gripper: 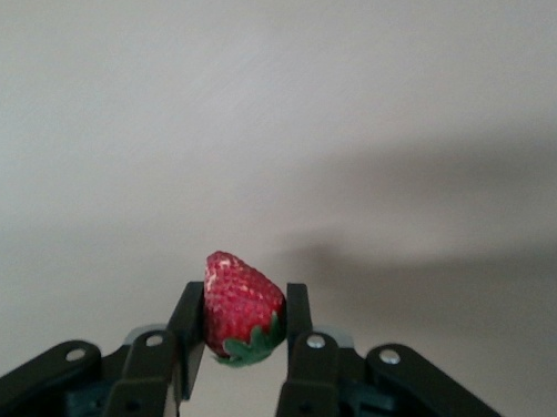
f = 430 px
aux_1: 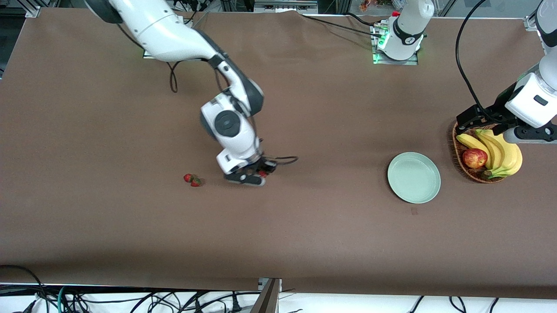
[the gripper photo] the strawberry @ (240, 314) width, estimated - 0.027 m
